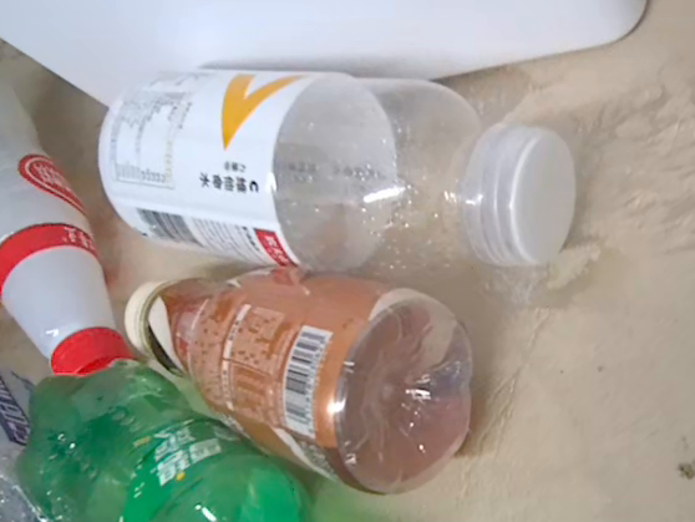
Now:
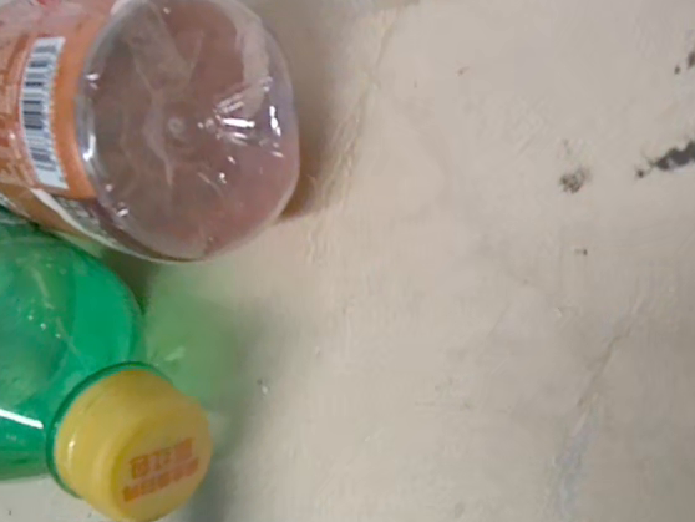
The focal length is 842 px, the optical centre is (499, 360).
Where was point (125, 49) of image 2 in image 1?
[374, 344]
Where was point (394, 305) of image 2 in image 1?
out of view
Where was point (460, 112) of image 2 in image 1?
[598, 400]
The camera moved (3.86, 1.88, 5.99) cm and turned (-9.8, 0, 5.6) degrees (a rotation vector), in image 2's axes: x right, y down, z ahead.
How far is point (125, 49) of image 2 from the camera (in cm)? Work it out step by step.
In image 1: (374, 344)
Lens distortion: small, but non-square pixels can throw off triangulation
Depth: about 17.1 cm
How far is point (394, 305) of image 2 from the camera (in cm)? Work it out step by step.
In image 1: out of view, so can't triangulate
Depth: about 20.1 cm
